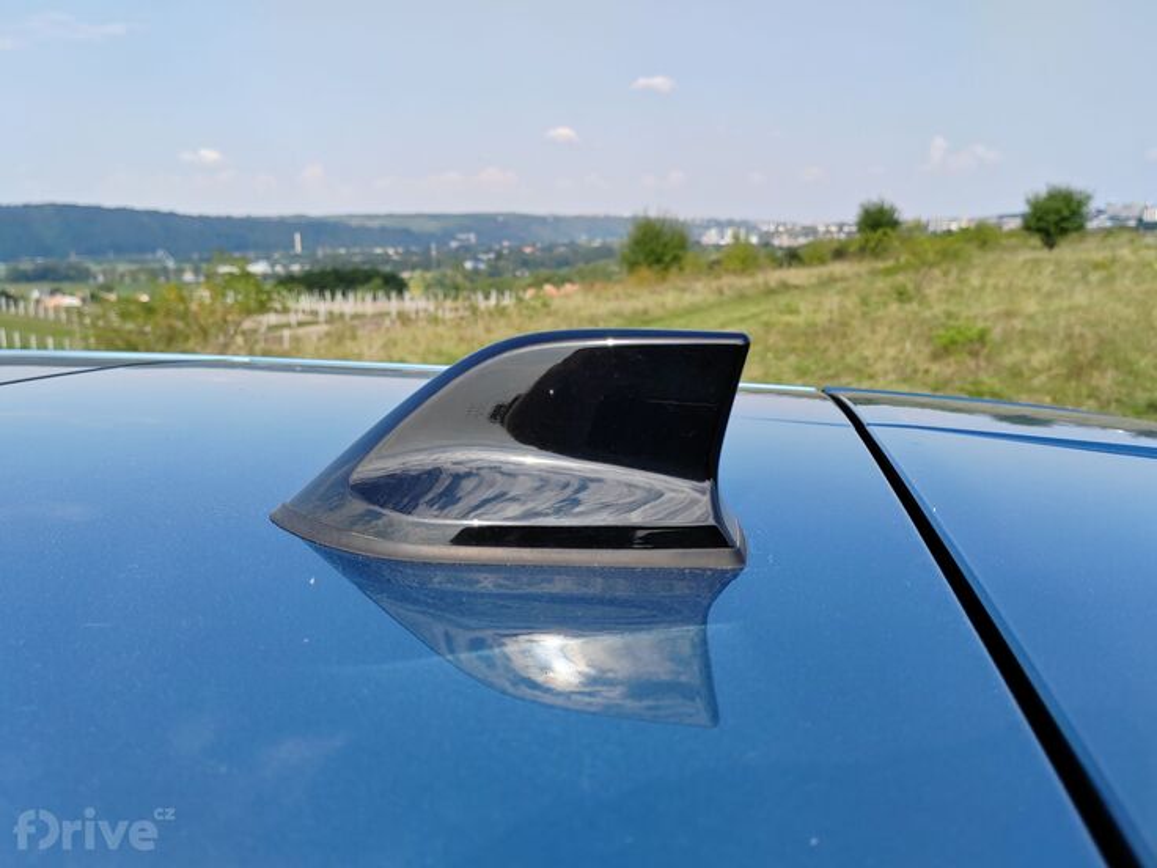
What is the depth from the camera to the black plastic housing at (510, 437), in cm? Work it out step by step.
Edge pixels: (269, 517), (738, 526)
Physical span across the line of sight ≈ 15.9 cm
Span in the image = √((738 − 269)² + (526 − 517)²) = 469 px
Focal length ≈ 900 px
Depth = focal length × physical span / span in the image = 900 × 15.9 / 469 = 30.5 cm
